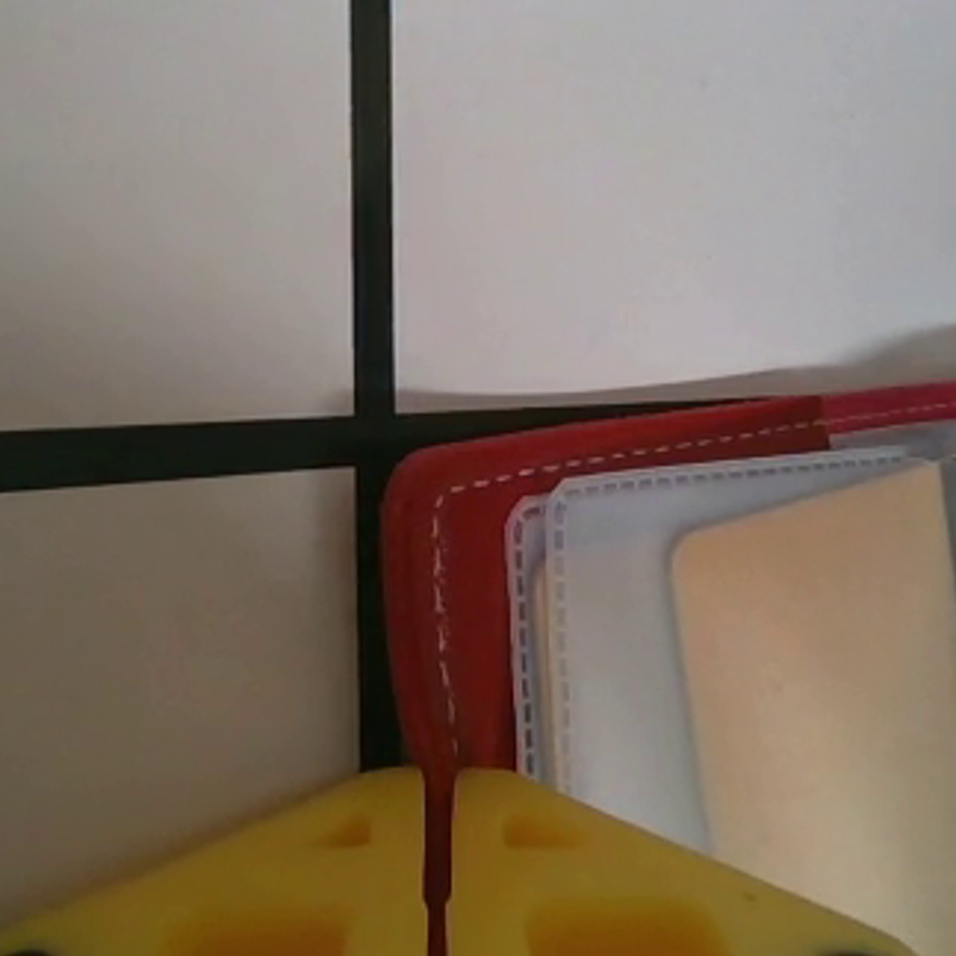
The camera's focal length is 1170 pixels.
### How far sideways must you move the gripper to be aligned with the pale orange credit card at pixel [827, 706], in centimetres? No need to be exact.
Something like 4 centimetres to the right.

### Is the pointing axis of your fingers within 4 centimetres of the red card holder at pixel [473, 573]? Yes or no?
yes

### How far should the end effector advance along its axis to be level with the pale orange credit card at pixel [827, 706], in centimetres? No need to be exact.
2 centimetres more.

